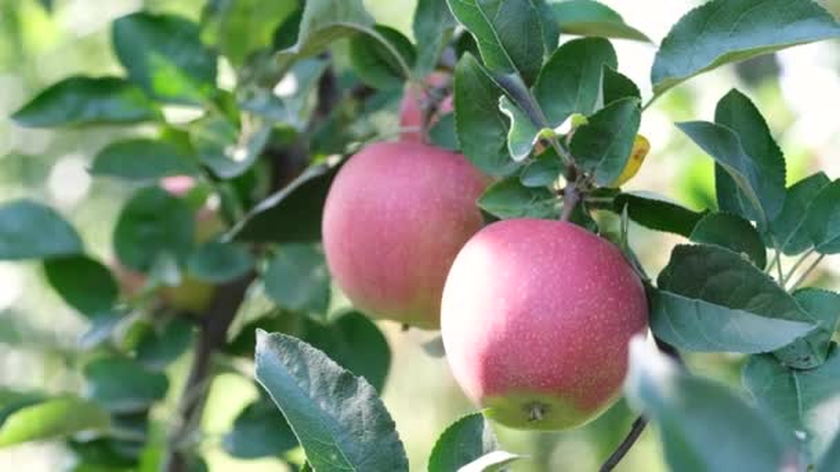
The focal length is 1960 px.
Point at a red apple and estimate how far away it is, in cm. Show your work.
Pixel: (540, 323)
Endpoints: (529, 218), (551, 428)
Apparent size = sqrt((551 - 529)^2 + (428 - 218)^2) = 211 px
Real size: about 7.5 cm
Distance from the camera = focal length * real size / apparent size = 1960 * 7.5 / 211 = 69.7 cm
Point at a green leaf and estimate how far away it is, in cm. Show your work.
Pixel: (723, 304)
Endpoints: (652, 290), (814, 327)
Apparent size = sqrt((814 - 652)^2 + (327 - 290)^2) = 166 px
Real size: about 5.9 cm
Distance from the camera = focal length * real size / apparent size = 1960 * 5.9 / 166 = 69.7 cm
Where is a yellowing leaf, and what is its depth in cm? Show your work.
Pixel: (633, 160)
Endpoints: (618, 187), (647, 138)
Apparent size = sqrt((647 - 618)^2 + (187 - 138)^2) = 57 px
Real size: about 2.2 cm
Distance from the camera = focal length * real size / apparent size = 1960 * 2.2 / 57 = 75.6 cm
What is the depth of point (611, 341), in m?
0.695
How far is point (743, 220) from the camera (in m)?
0.728
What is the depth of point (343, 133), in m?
0.964
